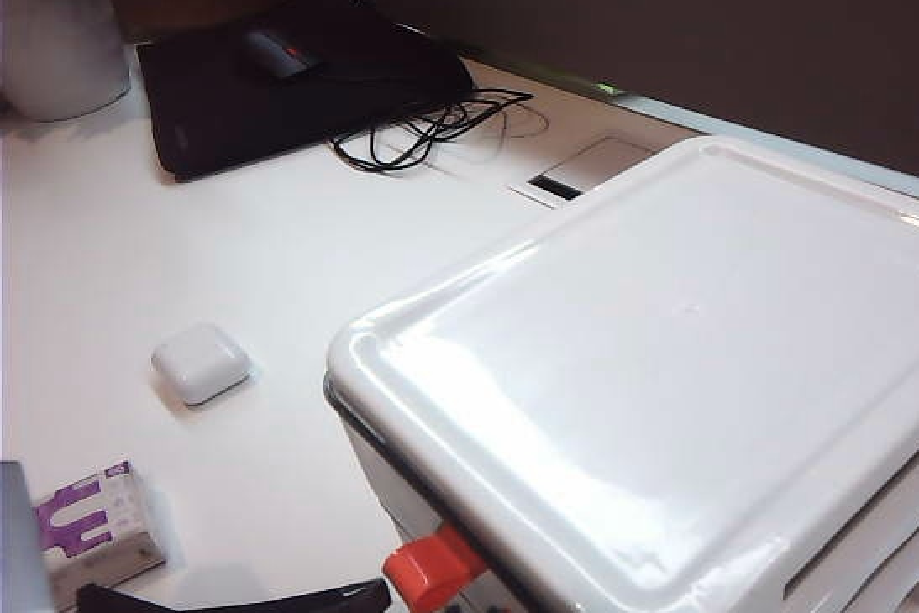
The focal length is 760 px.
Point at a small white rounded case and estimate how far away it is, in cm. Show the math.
Position in the image: (200, 363)
Endpoints: (171, 387), (230, 338)
Apparent span = √((230 − 171)² + (387 − 338)²) = 77 px
True span ≈ 4.2 cm
Depth = focal length × true span / apparent span = 760 × 4.2 / 77 = 41.5 cm
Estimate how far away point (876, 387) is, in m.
0.181
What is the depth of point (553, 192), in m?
0.584
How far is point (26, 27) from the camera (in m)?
0.729
